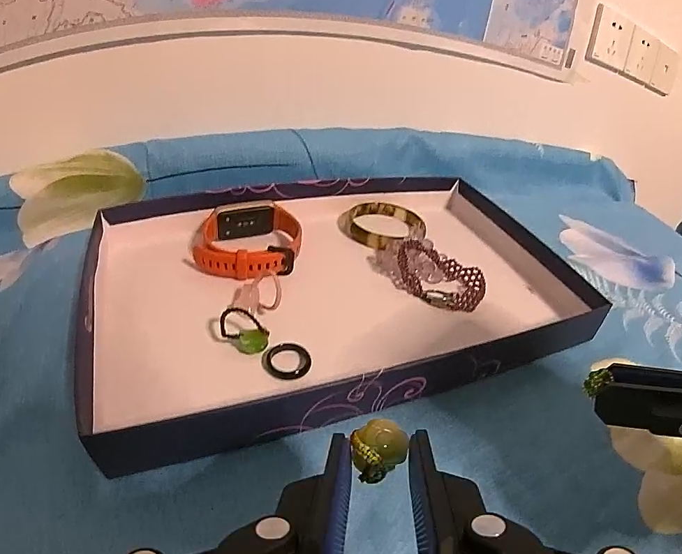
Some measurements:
Looking at this photo, would you say the surface at (74, 418) is nearer to the camera than the surface at (479, 171)?
(a) No
(b) Yes
(b)
What's the range from the camera to the surface at (348, 181)?
(a) 110 millimeters
(b) 229 millimeters
(c) 331 millimeters
(d) 159 millimeters
(c)
I'm trying to figure out how much farther back the surface at (110, 73) is than the surface at (542, 513). Any idea?
(a) 635 millimeters
(b) 298 millimeters
(c) 140 millimeters
(d) 1351 millimeters
(c)
The surface at (246, 241) vs the surface at (341, 125): is the first one farther from the camera?
(a) No
(b) Yes
(a)
